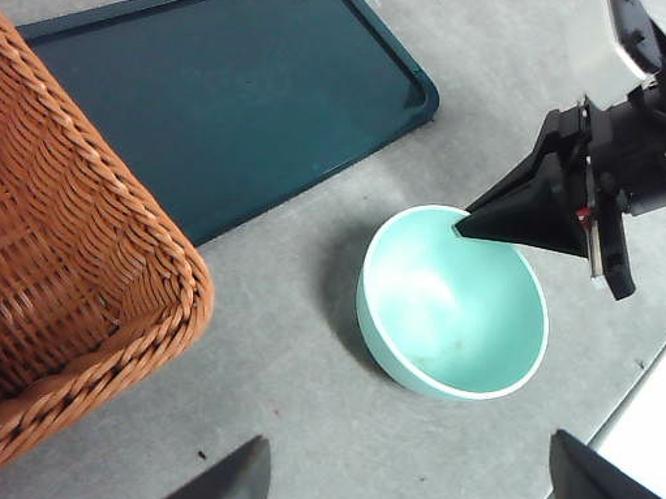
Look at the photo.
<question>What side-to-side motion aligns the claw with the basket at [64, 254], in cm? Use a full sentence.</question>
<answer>Seen from the wrist camera, the basket at [64, 254] is offset from the fingertips by 17.6 cm to the left.</answer>
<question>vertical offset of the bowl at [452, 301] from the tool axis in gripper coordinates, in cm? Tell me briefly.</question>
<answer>Go 6.2 cm down.</answer>
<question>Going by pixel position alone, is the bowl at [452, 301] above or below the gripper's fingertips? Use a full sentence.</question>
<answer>In the image, the bowl at [452, 301] is above the gripper's fingertips.</answer>
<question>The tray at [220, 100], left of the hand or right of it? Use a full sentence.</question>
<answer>Compared with the jaws, the tray at [220, 100] is off to the left.</answer>
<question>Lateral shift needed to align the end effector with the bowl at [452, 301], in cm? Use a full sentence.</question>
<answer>The lateral shift required before the jaws line up with the bowl at [452, 301] is 2.6 cm to the right.</answer>
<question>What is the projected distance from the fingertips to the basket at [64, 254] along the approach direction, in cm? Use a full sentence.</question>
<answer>To be level with the basket at [64, 254], the gripper must still advance 18.4 cm.</answer>
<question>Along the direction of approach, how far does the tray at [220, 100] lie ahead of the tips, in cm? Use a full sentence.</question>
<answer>In the pointing direction, the distance still to close between the jaws and the tray at [220, 100] is 30.0 cm.</answer>
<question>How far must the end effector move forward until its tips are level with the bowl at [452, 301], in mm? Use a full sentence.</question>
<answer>Measured along the approach axis, the fingertips are short of the bowl at [452, 301] by 264 mm.</answer>
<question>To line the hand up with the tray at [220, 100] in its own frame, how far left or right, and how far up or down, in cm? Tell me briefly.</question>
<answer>You'd move 12.4 cm to the left and 6.2 cm up.</answer>
